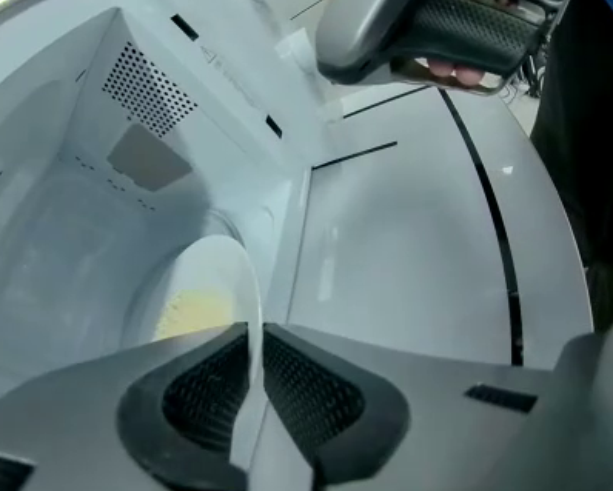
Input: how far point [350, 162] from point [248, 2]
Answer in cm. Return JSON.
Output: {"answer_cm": 16.5}
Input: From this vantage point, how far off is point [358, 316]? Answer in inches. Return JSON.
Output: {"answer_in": 6.4}
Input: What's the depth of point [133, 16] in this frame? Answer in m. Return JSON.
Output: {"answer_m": 0.064}
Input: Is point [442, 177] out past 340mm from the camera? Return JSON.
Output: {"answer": false}
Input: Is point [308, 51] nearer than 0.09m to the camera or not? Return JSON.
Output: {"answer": false}
